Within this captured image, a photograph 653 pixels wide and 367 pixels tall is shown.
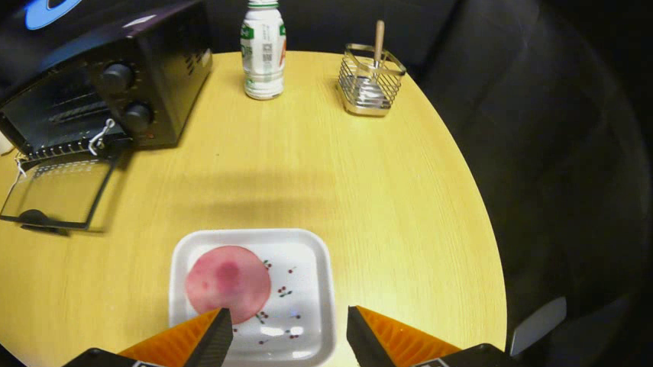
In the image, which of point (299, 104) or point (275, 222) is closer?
point (275, 222)

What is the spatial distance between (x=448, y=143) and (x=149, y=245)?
0.481 m

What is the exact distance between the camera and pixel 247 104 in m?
0.383

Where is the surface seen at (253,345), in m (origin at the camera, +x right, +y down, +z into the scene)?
(-0.063, 0.171, 0.178)

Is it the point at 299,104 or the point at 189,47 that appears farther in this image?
the point at 299,104

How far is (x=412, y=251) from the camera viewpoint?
0.267 meters

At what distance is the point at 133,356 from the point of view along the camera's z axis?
5.4 centimetres

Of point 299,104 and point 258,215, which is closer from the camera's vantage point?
point 258,215

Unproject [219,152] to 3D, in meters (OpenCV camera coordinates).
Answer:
(-0.140, -0.050, 0.309)

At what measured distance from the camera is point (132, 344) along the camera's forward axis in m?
0.143

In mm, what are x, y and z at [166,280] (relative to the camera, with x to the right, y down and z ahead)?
(-162, 111, 198)

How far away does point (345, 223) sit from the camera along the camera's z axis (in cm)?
27.5

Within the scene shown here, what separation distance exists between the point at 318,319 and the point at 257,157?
232 mm

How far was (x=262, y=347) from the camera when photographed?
0.178 metres

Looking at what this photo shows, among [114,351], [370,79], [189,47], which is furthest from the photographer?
[370,79]

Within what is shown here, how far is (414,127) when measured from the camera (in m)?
0.413

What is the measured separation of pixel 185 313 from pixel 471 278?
331 millimetres

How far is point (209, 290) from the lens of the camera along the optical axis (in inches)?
7.88

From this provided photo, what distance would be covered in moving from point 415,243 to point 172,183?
0.308 metres

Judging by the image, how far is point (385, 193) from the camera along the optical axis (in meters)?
0.311

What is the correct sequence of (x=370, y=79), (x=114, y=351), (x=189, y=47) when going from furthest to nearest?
(x=370, y=79), (x=189, y=47), (x=114, y=351)

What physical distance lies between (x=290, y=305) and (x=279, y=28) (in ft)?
1.283

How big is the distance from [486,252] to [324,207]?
238 mm
